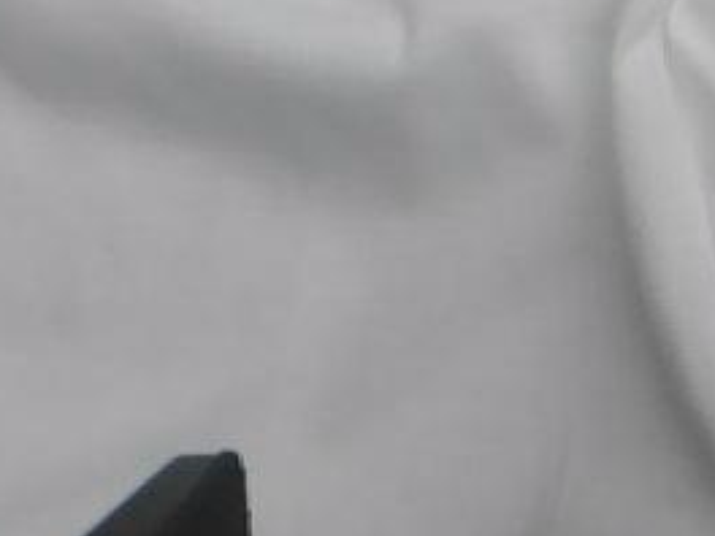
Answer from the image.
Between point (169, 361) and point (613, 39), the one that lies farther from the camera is point (169, 361).
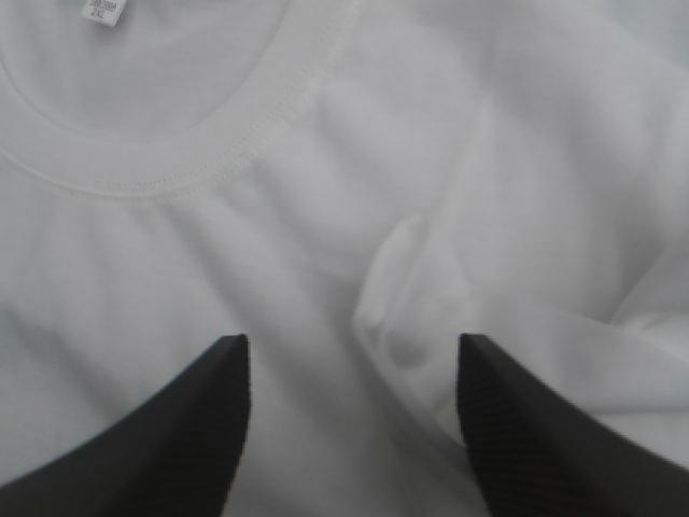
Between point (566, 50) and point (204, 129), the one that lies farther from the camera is point (204, 129).
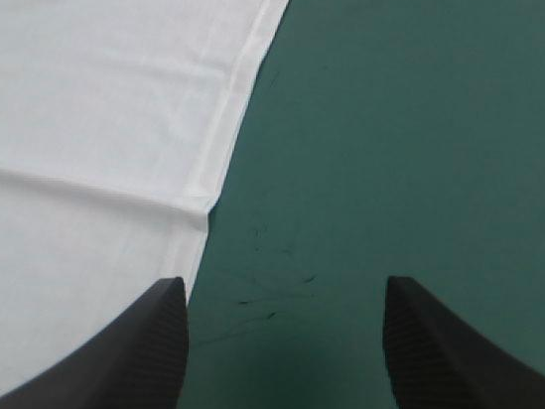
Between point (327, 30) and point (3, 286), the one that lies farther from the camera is point (327, 30).
